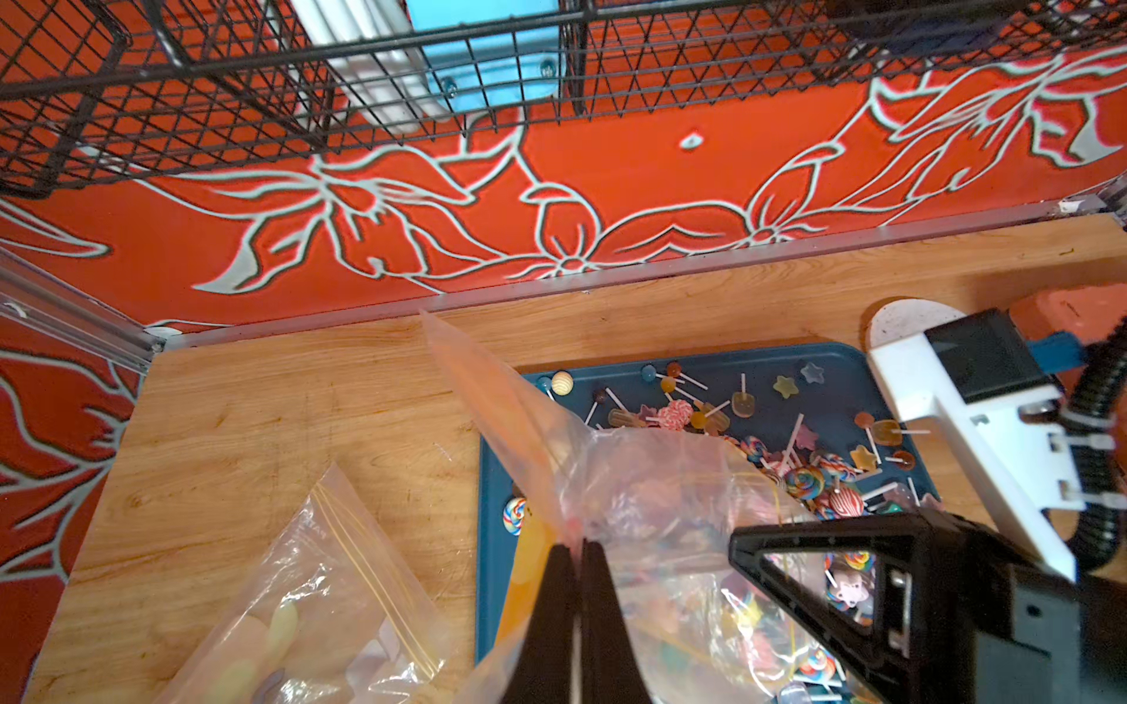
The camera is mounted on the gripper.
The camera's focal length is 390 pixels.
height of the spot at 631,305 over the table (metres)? approx. 0.000 m
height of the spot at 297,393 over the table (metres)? approx. 0.000 m
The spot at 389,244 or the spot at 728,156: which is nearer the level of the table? the spot at 389,244
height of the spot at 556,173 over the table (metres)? approx. 0.116 m
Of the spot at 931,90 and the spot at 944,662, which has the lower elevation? the spot at 931,90
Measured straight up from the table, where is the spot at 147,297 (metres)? approx. 0.049 m
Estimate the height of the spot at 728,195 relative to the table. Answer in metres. approx. 0.061 m
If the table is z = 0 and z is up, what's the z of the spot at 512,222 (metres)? approx. 0.070 m
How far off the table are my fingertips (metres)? approx. 0.261 m
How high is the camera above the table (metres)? approx. 0.369 m
